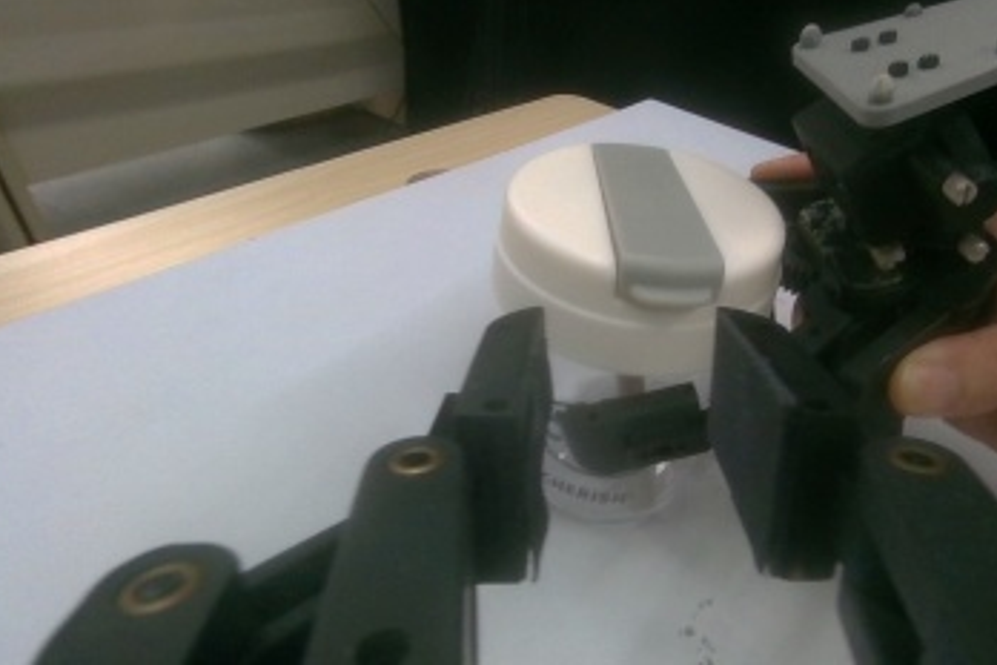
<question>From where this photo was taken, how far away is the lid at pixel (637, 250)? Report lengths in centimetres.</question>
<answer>I'd say 15 centimetres.</answer>
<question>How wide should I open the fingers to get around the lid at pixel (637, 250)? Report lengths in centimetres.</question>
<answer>Somewhere near 7 centimetres.</answer>
